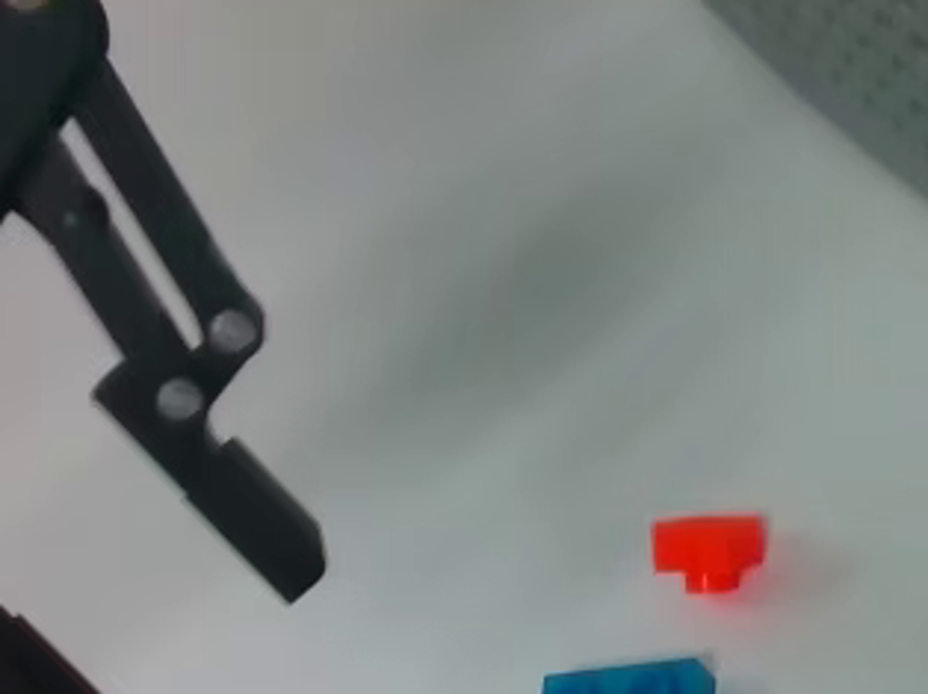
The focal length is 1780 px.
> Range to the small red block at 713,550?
32.5cm.
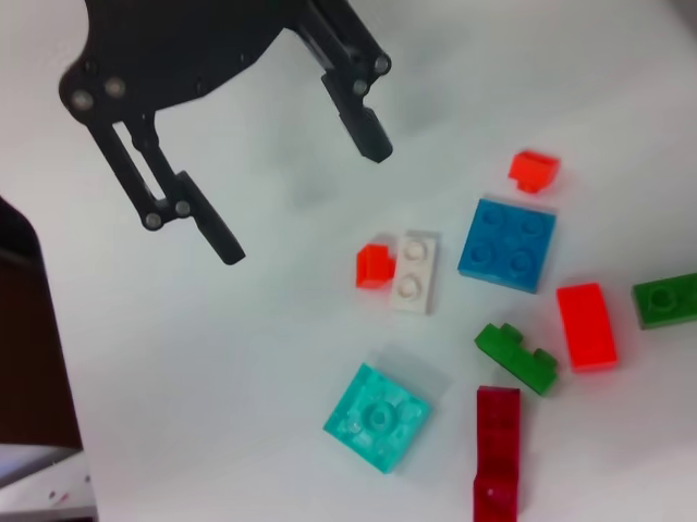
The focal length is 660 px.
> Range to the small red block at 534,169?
26.3cm.
